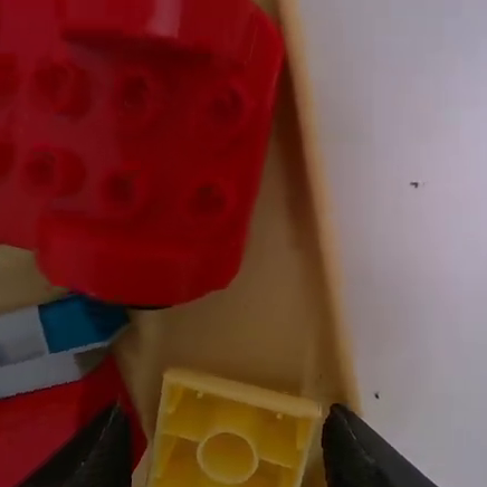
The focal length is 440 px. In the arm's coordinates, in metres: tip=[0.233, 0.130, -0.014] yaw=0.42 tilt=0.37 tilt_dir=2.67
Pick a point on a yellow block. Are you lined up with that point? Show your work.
Yellow block: pixel (229, 460)
Where the gripper would land: (225, 427)
Gap right in the image ~ 0.001 m
Gap up in the image ~ -0.007 m
Image right, in the arm's axes = (cos(yaw), sin(yaw)) = (cos(0.42), sin(0.42)) = (0.913, 0.408)
Image up, in the arm's axes = (-sin(yaw), cos(yaw)) = (-0.408, 0.913)
Move = gap right * image right + gap up * image up = 0.001 * (0.913, 0.408) + (-0.007) * (-0.408, 0.913) = (0.004, -0.006) m
New position = tip + move = (0.233, 0.130) + (0.004, -0.006) = (0.237, 0.124) m
Distance to move = sqrt(0.004**2 + (-0.006)**2) = 0.007 m
Lined up (within 0.02 m)? 0.007 < 0.02, so yes
